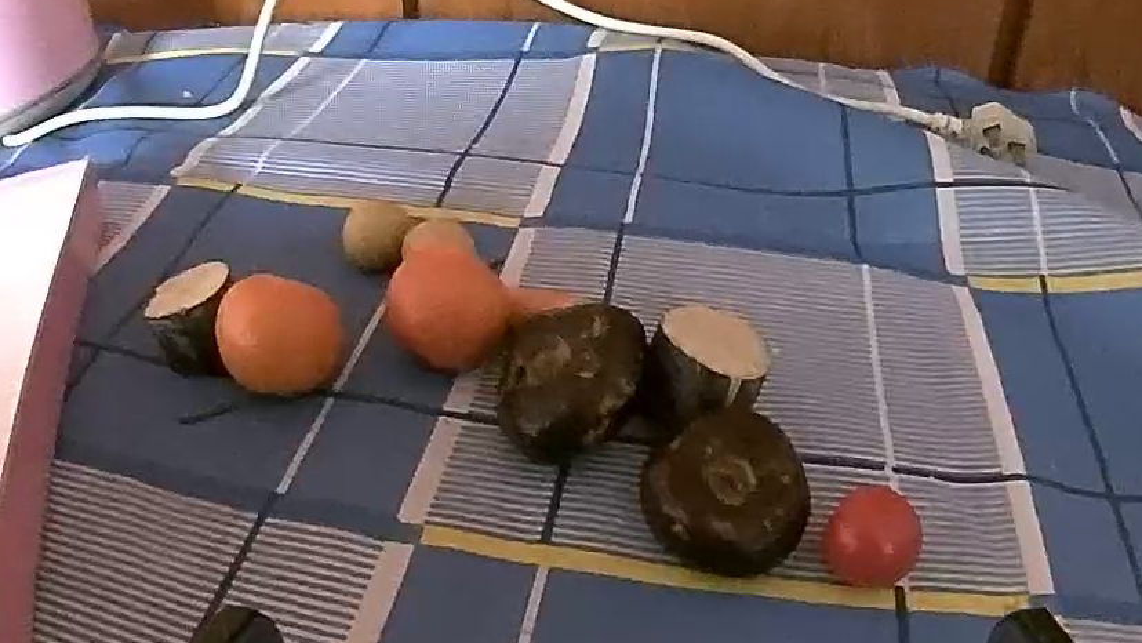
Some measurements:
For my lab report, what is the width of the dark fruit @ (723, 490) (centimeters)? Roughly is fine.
Roughly 4 cm

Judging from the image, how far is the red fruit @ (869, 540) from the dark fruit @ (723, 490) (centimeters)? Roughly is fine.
Roughly 4 cm

